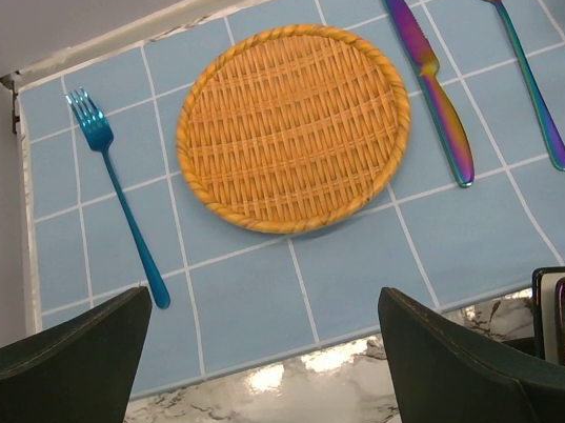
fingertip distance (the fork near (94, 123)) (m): 0.290
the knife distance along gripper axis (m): 0.250
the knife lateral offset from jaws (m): 0.118 to the right
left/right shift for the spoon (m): 0.202 to the right
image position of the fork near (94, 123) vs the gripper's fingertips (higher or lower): higher
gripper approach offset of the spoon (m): 0.157
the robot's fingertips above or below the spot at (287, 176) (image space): below
